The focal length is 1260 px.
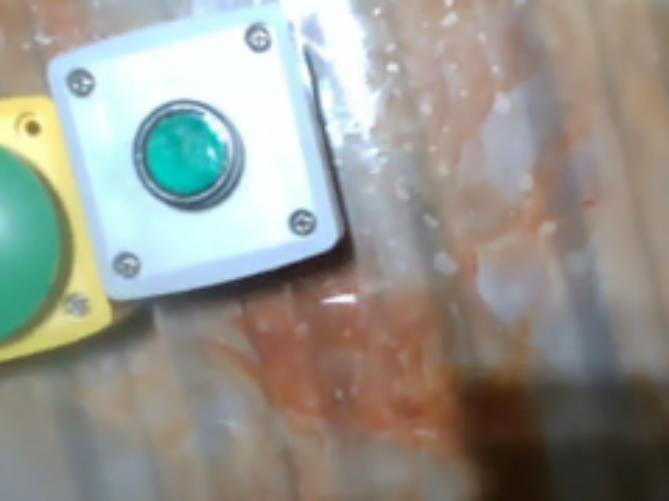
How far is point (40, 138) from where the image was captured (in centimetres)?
36.5

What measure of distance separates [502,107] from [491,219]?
1.46 inches

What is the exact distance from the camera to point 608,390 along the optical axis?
43.0cm

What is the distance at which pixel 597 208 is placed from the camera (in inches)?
16.82

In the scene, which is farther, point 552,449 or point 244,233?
point 552,449

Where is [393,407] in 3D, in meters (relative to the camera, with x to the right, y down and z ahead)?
(0.020, 0.054, 0.432)

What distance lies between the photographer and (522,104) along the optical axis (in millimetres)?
426

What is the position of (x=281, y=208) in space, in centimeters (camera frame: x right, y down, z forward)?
(-1.5, -1.2, 35.6)

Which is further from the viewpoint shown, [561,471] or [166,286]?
[561,471]

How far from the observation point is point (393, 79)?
0.427m

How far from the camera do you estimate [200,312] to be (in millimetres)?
432

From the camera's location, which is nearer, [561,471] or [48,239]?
[48,239]

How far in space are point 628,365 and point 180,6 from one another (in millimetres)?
192

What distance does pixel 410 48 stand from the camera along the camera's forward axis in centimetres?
42.6

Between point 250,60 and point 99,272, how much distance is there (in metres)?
0.075

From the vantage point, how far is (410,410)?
0.432 metres

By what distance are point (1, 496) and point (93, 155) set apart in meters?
0.147

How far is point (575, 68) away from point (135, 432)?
193 mm

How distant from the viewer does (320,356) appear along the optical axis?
0.432 meters

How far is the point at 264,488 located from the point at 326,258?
8.3 centimetres

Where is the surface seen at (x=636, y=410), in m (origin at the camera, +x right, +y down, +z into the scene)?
(0.103, 0.054, 0.430)
